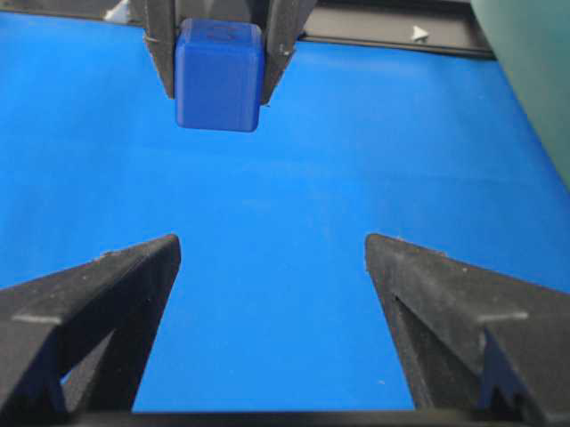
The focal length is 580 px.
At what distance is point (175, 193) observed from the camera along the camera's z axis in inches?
20.52

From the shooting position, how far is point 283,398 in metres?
0.395

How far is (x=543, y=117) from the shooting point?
2.146ft

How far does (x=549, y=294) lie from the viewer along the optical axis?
0.097 meters

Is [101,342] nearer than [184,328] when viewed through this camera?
Yes

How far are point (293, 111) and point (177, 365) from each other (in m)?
0.330

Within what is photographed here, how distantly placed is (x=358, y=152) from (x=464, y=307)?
1.685 ft

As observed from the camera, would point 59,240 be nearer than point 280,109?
Yes

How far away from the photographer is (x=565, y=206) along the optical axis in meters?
0.580

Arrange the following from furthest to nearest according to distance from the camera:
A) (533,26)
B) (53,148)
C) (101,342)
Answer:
1. (533,26)
2. (53,148)
3. (101,342)

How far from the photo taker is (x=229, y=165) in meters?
0.557

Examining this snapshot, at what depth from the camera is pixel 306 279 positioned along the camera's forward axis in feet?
1.546

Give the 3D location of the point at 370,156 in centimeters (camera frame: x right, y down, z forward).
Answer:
(9.1, -6.7, 59.7)

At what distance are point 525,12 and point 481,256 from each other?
381 millimetres

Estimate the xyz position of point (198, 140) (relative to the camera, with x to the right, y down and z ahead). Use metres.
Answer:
(-0.083, -0.080, 0.578)

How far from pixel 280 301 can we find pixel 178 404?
0.113 m

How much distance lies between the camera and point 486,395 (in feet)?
0.286

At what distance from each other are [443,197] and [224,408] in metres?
0.306

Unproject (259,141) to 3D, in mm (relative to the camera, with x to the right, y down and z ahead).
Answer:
(-22, -81, 589)

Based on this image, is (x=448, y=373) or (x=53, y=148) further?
(x=53, y=148)

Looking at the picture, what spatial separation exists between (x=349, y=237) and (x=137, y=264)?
39.8cm

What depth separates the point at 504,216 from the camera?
21.98 inches

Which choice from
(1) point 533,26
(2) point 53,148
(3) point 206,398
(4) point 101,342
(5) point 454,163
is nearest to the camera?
(4) point 101,342
